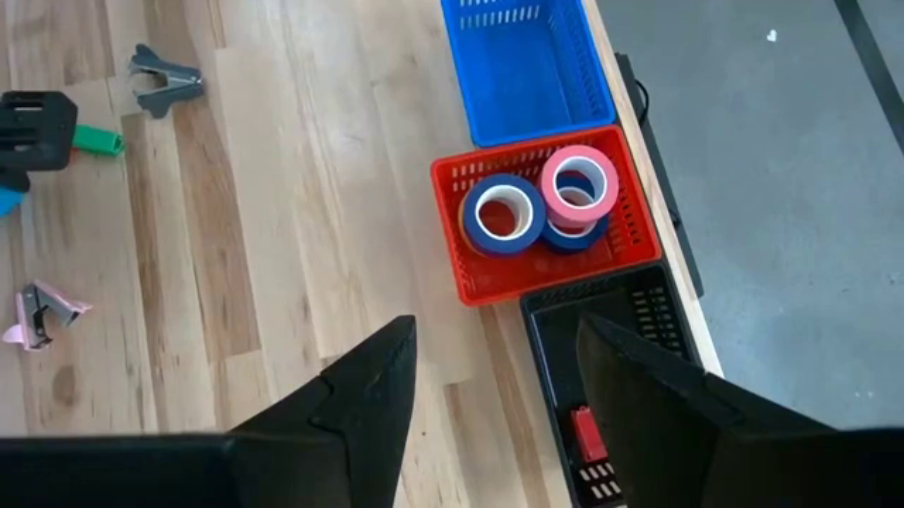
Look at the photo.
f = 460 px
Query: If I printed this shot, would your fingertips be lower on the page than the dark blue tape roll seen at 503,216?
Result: Yes.
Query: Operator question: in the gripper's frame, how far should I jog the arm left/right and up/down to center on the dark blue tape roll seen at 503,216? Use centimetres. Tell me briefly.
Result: Move 2.6 cm to the right and 5.2 cm down.
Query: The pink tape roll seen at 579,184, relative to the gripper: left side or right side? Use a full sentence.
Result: In this image, the pink tape roll seen at 579,184 sits on the gripper's right.
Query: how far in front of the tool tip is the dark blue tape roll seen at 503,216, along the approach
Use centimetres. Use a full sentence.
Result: The approach depth from the fingertips to the dark blue tape roll seen at 503,216 is about 28.4 cm.
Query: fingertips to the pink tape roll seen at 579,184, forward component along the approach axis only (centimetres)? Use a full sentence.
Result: Along the gripper's pointing direction, the pink tape roll seen at 579,184 lies ahead of the fingertips by 27.7 cm.
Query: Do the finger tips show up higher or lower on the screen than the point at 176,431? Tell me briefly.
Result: In the image, the finger tips appear higher than the point at 176,431.
